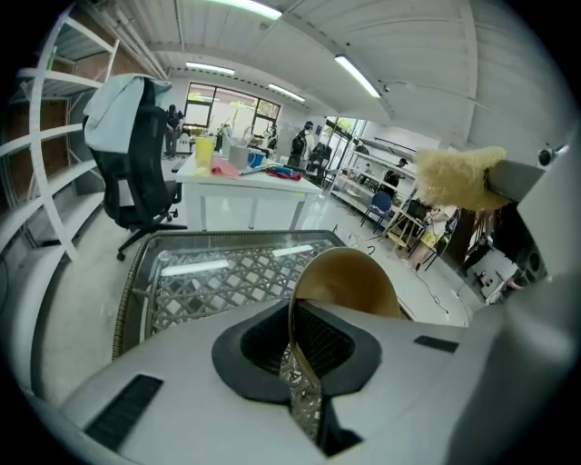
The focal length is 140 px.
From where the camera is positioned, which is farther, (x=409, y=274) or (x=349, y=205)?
(x=349, y=205)

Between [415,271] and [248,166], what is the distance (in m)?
2.868

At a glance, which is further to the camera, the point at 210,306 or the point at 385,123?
the point at 385,123

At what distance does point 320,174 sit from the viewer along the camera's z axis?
12.008 ft

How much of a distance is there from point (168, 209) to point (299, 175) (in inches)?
34.49

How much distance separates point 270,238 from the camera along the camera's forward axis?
413 mm

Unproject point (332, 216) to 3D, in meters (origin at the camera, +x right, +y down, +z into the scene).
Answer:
(0.843, -0.314, 2.691)

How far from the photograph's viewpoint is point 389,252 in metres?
2.135

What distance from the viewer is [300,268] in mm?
358

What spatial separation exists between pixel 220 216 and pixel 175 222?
0.492 metres

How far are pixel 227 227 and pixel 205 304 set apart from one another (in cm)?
129.3

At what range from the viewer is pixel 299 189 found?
0.589m

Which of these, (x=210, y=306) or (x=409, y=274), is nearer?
(x=210, y=306)

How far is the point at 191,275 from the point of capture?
0.243 m

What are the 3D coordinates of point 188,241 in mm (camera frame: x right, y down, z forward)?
(-260, 23, 300)

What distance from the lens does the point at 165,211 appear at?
0.710 m

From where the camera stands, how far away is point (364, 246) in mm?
1154
